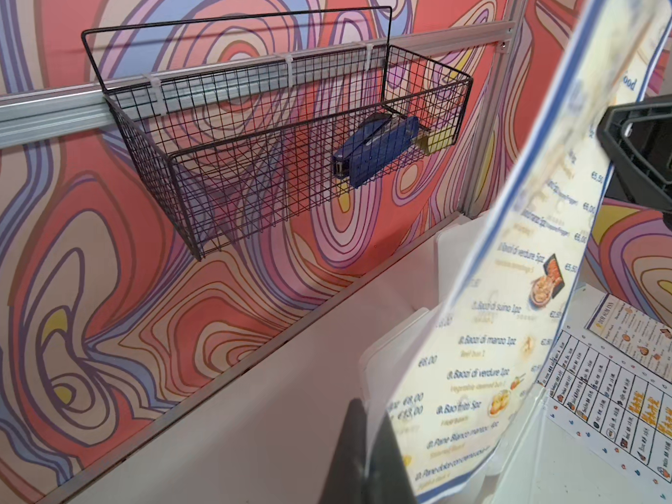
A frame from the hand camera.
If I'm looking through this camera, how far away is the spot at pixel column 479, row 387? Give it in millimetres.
151
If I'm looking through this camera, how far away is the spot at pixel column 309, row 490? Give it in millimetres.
482
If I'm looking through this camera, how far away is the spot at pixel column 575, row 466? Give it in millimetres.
480
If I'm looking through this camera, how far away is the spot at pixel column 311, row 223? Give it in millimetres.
613
